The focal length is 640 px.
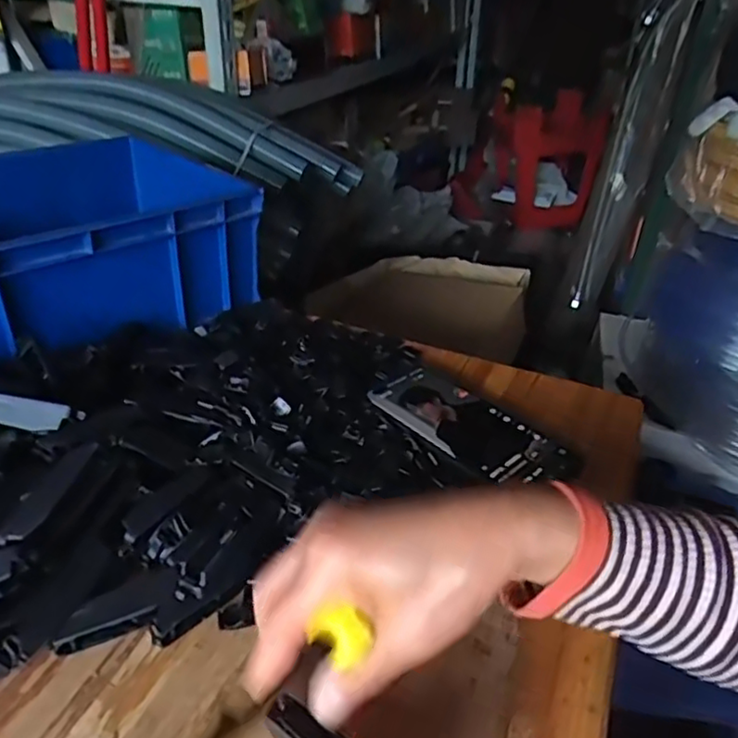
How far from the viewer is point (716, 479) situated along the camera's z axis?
0.916 meters

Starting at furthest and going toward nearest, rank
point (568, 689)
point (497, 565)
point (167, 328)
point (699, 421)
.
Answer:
point (699, 421) → point (167, 328) → point (568, 689) → point (497, 565)

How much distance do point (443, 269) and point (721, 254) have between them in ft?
1.842

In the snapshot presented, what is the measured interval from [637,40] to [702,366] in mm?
1065

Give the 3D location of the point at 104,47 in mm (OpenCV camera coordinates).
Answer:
(-455, -552, 1091)

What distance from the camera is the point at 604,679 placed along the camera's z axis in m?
0.325

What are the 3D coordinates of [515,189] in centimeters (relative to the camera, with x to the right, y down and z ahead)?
(61.2, -74.7, 264.6)

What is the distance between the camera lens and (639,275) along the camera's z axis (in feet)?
4.262

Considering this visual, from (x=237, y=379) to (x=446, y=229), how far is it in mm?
1894

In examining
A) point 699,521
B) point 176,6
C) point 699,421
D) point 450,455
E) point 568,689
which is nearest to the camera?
point 699,521

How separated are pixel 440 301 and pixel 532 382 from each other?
623 mm

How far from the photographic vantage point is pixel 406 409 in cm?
49.9

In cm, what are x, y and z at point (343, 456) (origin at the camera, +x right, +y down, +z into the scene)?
(-1.8, 6.0, 43.7)

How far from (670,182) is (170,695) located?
83.3cm

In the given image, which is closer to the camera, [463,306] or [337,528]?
[337,528]

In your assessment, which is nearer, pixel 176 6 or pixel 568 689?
pixel 568 689

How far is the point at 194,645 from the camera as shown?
0.339m

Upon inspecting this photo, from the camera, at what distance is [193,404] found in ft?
1.447

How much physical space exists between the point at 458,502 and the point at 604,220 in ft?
3.677

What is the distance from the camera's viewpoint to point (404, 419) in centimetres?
48.9

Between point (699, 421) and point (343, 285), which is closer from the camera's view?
point (699, 421)

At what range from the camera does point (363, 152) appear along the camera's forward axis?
1828 millimetres

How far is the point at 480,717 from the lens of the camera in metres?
0.310
